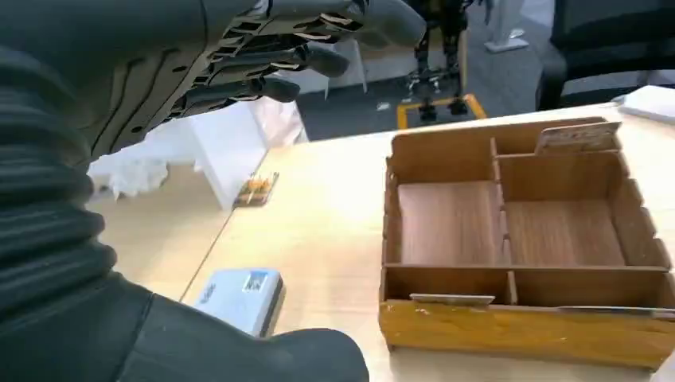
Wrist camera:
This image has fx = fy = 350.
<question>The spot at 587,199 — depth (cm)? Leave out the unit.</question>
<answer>39</answer>
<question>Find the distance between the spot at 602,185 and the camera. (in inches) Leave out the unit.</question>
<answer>15</answer>
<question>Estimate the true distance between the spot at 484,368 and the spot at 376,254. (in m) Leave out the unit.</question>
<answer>0.17</answer>
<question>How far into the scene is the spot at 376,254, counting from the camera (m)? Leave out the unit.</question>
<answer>0.42</answer>
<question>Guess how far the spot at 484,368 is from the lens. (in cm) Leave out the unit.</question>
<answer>30</answer>
